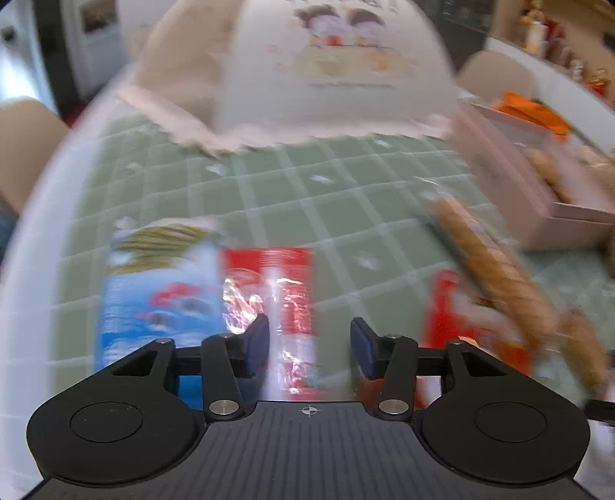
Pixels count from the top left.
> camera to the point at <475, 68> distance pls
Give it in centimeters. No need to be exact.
94 centimeters
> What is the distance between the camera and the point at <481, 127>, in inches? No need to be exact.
11 inches
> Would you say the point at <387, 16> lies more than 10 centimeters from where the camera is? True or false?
True
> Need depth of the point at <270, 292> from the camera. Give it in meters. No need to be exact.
0.18 meters
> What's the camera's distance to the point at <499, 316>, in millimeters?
181 millimeters
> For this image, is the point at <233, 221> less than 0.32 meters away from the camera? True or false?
True
